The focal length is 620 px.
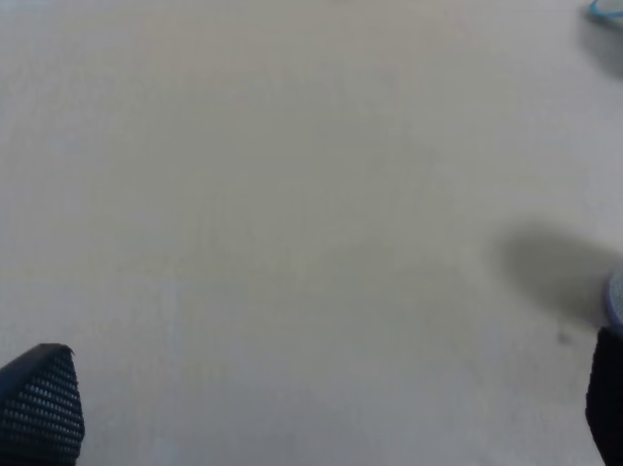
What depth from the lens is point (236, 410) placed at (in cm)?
36.3

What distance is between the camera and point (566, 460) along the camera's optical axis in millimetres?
357

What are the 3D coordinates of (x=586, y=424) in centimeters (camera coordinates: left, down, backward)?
(-16.2, 11.3, -36.9)

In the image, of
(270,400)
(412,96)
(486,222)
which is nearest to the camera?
(270,400)

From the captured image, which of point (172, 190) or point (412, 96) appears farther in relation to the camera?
point (412, 96)

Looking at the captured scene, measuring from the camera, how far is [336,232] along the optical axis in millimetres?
433

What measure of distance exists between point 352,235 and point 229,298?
0.096 m

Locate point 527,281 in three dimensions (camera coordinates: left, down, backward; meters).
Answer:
(-0.145, 0.033, -0.419)

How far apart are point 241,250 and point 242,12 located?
244 mm

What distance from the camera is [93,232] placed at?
424 millimetres

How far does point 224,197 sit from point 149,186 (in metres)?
0.054

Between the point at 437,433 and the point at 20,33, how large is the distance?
45.1cm

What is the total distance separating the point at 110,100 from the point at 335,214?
0.199 metres

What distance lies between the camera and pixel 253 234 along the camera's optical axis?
0.429m

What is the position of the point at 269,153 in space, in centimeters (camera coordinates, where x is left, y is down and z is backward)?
(3.1, -5.9, -46.8)

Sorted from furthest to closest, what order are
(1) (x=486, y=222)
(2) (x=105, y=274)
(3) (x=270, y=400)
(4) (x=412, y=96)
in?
(4) (x=412, y=96) > (1) (x=486, y=222) > (2) (x=105, y=274) > (3) (x=270, y=400)

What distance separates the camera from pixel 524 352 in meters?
0.392

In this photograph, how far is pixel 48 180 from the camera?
17.51 inches

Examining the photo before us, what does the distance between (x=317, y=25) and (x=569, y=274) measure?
29.7 cm

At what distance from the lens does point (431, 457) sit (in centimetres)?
35.4

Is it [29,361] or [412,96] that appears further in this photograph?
[412,96]

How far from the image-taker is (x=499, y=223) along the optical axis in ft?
1.458

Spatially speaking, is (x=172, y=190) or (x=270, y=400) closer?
(x=270, y=400)
